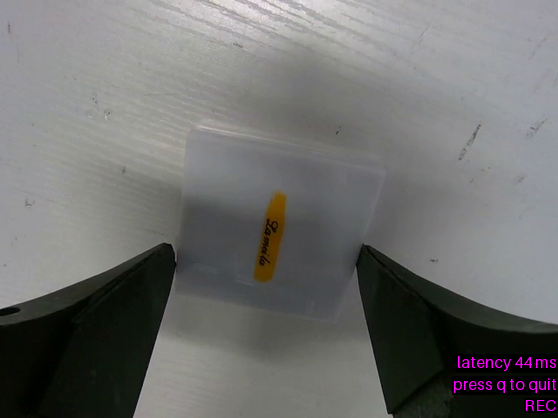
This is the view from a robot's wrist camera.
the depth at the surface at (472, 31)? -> ~0.117 m
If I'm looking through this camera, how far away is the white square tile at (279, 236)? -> ~0.144 m
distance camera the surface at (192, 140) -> ~0.133 m
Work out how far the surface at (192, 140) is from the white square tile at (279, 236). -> ~0.052 m
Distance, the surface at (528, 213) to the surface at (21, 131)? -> ~0.211 m
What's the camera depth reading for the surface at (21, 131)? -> ~0.133 m
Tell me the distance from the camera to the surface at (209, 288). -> ~0.160 m
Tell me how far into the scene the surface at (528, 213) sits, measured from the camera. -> ~0.145 m
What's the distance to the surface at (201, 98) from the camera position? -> ~0.128 m
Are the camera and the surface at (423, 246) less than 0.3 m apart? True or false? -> true
